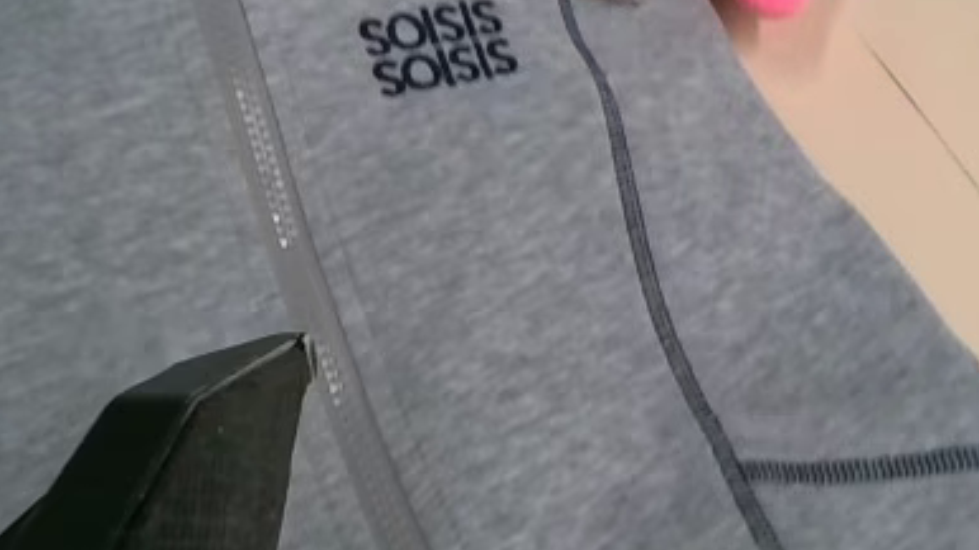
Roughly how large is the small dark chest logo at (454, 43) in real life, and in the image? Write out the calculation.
Physical span ≈ 4.1 cm
Edge pixels: (371, 58), (506, 34)
Span in pixels = sqrt((506 - 371)^2 + (58 - 34)^2) = 137 px
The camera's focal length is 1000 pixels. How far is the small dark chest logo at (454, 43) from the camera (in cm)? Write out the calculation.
Distance = focal length * physical span / span in pixels = 1000 * 4.1 / 137 = 29.9 cm
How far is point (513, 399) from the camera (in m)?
0.255
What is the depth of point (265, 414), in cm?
9.2
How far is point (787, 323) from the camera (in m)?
0.281
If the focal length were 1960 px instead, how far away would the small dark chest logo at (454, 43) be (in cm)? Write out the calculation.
Distance = focal length * physical span / span in pixels = 1960 * 4.1 / 137 = 58.7 cm
